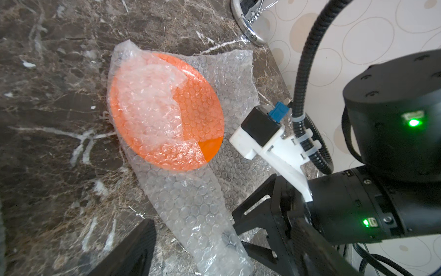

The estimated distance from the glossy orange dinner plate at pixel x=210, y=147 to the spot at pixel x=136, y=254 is 6.5in.
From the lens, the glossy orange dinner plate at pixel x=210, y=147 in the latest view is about 9.3in away.
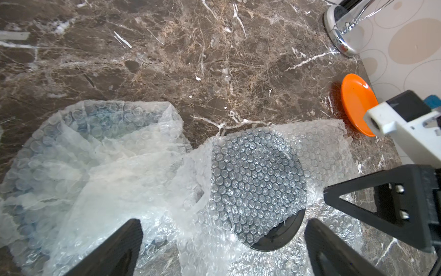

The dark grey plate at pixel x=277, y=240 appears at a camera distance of 8.5in.
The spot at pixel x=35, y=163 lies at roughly 5.2in from the camera.
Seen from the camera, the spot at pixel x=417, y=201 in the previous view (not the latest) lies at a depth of 4.5in.
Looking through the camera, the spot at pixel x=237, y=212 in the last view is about 8.0in away.
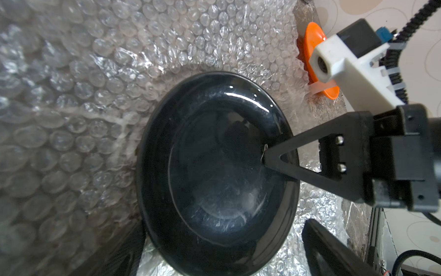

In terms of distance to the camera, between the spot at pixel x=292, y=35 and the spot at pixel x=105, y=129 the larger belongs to the spot at pixel x=292, y=35.
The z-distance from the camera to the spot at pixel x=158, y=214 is 4.1in.
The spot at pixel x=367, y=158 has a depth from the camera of 5.0in.
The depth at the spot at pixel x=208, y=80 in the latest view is 5.3in.
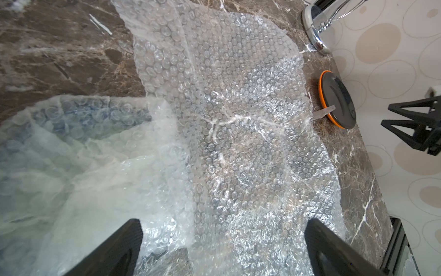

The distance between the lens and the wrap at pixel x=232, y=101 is 10.2in.
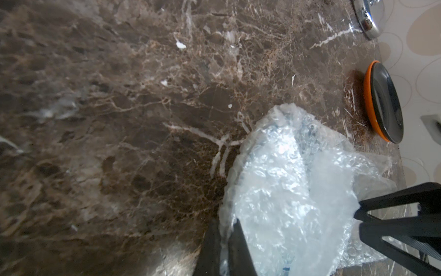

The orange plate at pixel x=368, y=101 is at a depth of 11.3in.
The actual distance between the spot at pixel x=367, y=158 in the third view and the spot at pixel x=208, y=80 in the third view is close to 5.3in.
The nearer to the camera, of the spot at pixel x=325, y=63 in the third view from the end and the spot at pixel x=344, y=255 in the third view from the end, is the spot at pixel x=344, y=255 in the third view from the end.
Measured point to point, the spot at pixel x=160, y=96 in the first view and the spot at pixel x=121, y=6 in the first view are 5.9in apart.
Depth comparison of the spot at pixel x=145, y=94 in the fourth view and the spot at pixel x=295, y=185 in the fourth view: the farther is the spot at pixel x=295, y=185 in the fourth view.
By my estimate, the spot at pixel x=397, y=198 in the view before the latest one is 20.9in from the camera.
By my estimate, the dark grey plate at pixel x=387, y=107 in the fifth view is 13.4in from the camera.
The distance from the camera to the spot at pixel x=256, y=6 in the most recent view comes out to 6.7in.
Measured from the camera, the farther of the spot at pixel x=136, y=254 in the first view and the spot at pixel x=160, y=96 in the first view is the spot at pixel x=160, y=96 in the first view.
